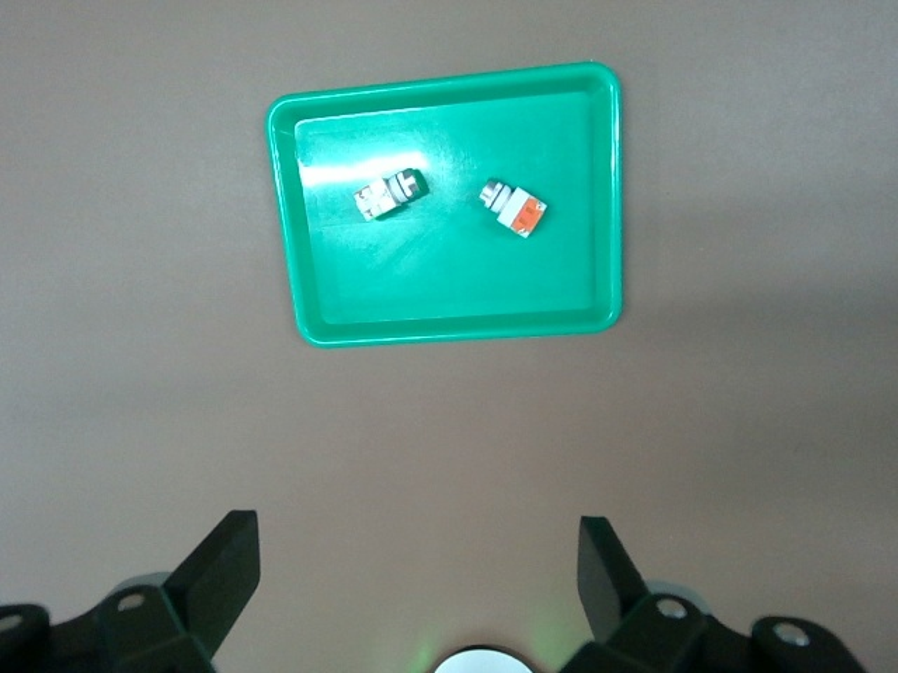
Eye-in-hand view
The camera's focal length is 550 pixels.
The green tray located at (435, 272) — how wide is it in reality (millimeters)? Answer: approx. 334 millimeters
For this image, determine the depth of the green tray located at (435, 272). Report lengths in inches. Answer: approx. 22.5 inches
